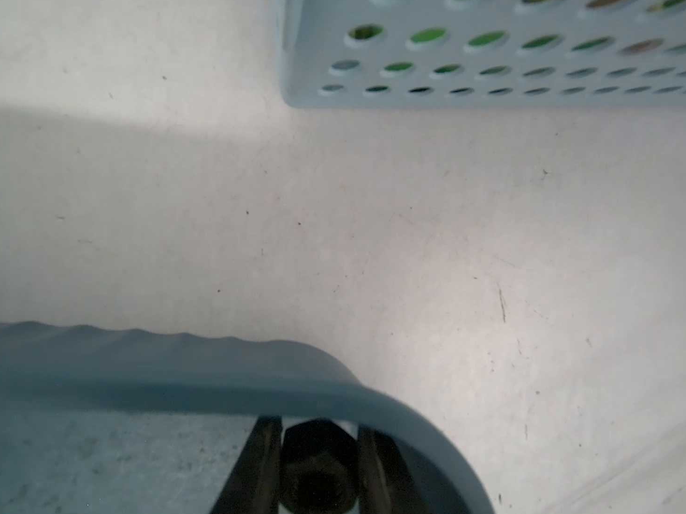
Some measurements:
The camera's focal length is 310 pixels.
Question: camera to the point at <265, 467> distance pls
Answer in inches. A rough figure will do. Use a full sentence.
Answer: From the viewpoint of this photo, the point at <265, 467> is 3 inches away.

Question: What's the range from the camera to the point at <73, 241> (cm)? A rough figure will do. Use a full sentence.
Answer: From where the picture was taken, the point at <73, 241> is about 10 centimeters away.

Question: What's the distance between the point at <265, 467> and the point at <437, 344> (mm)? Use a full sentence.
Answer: distance from the point at <265, 467> to the point at <437, 344> is roughly 89 millimeters

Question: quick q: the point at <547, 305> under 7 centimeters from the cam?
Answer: no

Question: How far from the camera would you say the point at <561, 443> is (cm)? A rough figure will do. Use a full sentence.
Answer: The estimated depth of the point at <561, 443> from the camera is 16 centimeters.

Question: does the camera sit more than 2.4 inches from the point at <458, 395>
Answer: yes

